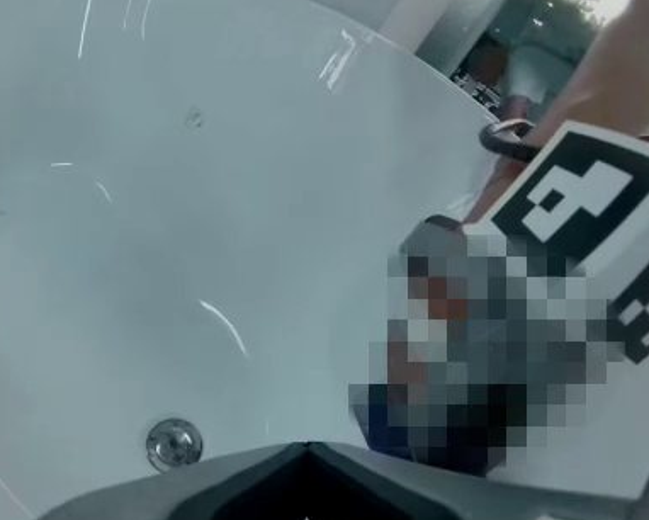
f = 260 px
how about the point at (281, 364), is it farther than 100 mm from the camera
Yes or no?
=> yes
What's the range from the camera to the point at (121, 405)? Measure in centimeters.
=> roughly 22.2 cm
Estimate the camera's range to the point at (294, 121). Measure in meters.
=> roughly 0.319 m
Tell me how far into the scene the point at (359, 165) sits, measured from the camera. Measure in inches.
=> roughly 11.5 in
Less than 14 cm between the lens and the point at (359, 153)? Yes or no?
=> no
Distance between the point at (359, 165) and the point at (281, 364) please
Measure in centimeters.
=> roughly 25.6 cm
